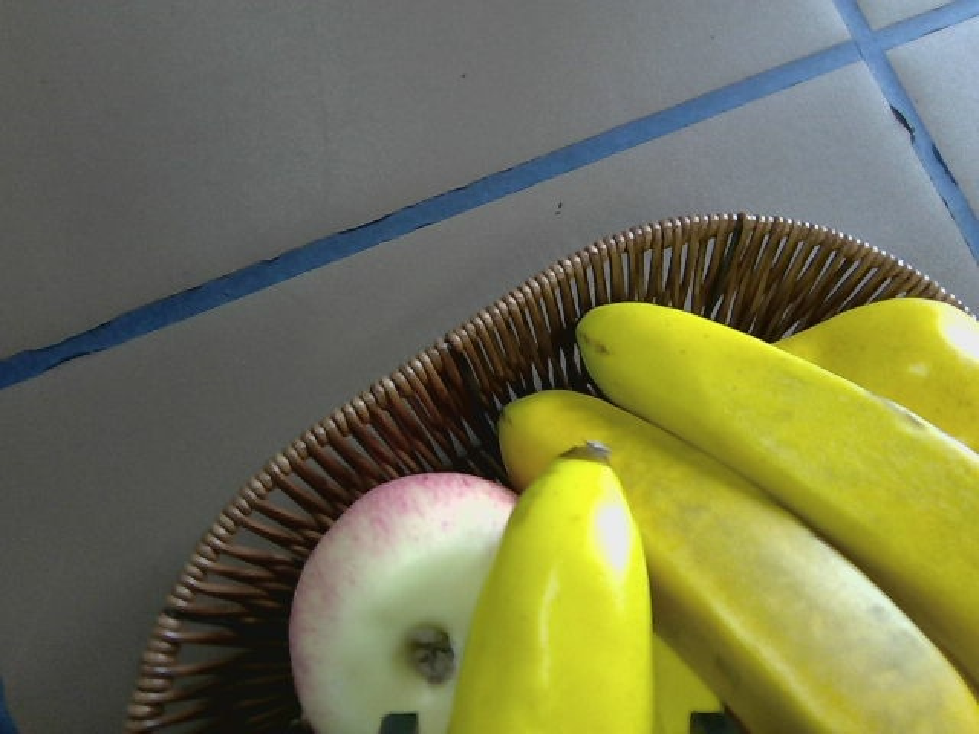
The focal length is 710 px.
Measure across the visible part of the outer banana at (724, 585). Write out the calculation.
Physical span ≈ 4.2 cm
Edges: (669, 642), (793, 517)
Span in the image = √((793 - 669)² + (642 - 517)²) = 176 px
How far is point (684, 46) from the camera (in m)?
0.295
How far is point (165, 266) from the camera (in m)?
0.254
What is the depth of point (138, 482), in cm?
24.0
